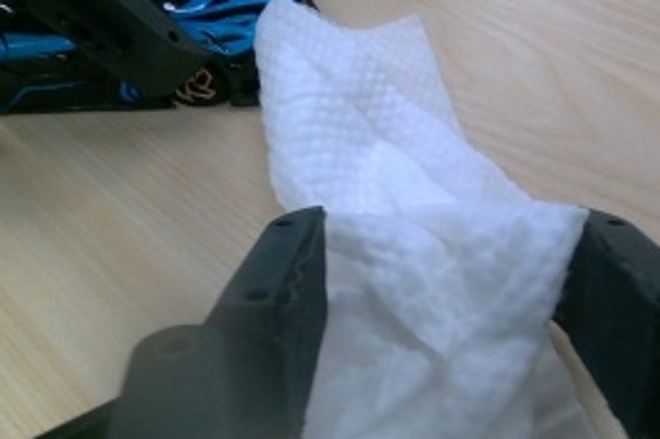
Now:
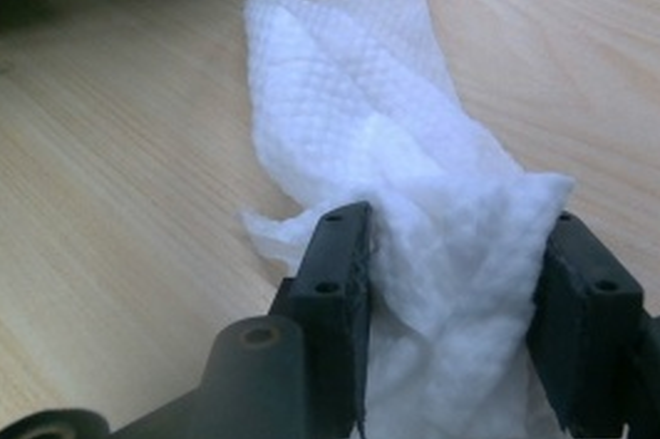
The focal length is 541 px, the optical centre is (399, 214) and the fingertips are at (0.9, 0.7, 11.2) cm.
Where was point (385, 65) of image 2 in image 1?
[393, 101]
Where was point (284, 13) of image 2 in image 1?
[289, 49]
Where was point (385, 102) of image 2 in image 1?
[393, 135]
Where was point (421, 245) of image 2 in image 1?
[434, 267]
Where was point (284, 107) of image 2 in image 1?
[294, 147]
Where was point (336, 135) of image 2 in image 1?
[345, 169]
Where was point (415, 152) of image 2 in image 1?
[424, 181]
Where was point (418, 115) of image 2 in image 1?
[424, 147]
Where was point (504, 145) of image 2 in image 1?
[509, 174]
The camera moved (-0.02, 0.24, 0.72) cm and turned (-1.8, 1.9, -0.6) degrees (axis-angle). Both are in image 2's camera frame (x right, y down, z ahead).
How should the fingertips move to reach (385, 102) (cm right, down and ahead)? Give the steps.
Match in image 1: (393, 135)
Lens distortion: small
With the camera's turn undone = (393, 135) rotated by (1.8, -1.9, 0.6) degrees = (376, 117)
Shift in y = 117 − 102 = 15 px
Pixels from centre = 117 − 214 = -97 px
Depth = (focal length × move down − pixels from centre × move ahead) / shift = (541 × 0.24 − (-97) × 0.72) / 15 = (129.84 − (-69.84)) / 15 = 199.68 / 15 = 13.3 cm
Right of the camera = (x − centre x) × depth / focal length = (385 − 399) × 13.3 / 541 = -0.3 cm
Down from the camera = (y − centre y) × depth / focal length = (102 − 214) × 13.3 / 541 = -2.8 cm
Offset = (right, down, depth) − fingertips = (-0.3, -2.8, 13.3) − (0.9, 0.7, 11.2) = (-1.2, -3.5, 2.1) cm
Between the fingers? no
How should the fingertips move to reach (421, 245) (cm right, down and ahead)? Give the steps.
Match in image 1: (434, 267)
Lens distortion: small
With the camera's turn undone = (434, 267) rotated by (1.8, -1.9, 0.6) degrees = (415, 250)
Shift in x = 415 − 421 = -6 px, too small to triangulate
Depth ≈ 8.9 cm
Right of the camera = (x − centre x) × depth / focal length = (421 − 399) × 8.9 / 541 = 0.4 cm
Down from the camera = (y − centre y) × depth / focal length = (245 − 214) × 8.9 / 541 = 0.5 cm
Offset = (right, down, depth) − fingertips = (0.4, 0.5, 8.9) − (0.9, 0.7, 11.2) = (-0.5, -0.2, -2.3) cm
Between the fingers? yes
